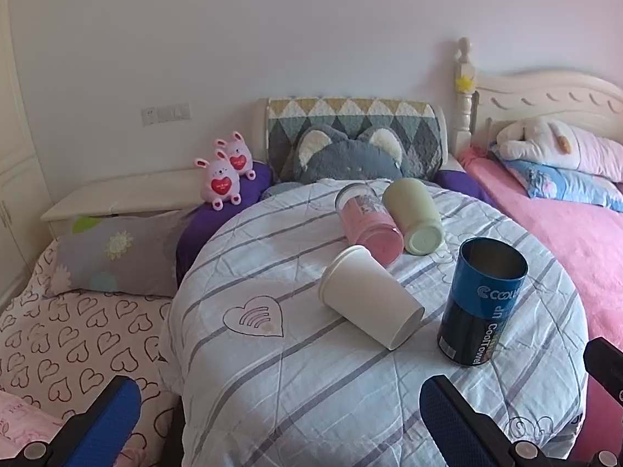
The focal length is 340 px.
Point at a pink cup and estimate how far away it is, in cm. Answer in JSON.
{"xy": [368, 225], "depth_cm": 39.5}
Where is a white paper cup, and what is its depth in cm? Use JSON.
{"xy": [368, 302], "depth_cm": 30.9}
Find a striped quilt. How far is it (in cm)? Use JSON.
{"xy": [313, 387], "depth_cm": 28.9}
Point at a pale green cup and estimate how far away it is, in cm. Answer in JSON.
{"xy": [415, 217], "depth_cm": 41.7}
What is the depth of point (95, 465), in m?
0.073
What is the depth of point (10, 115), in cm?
130.3
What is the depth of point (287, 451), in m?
0.266
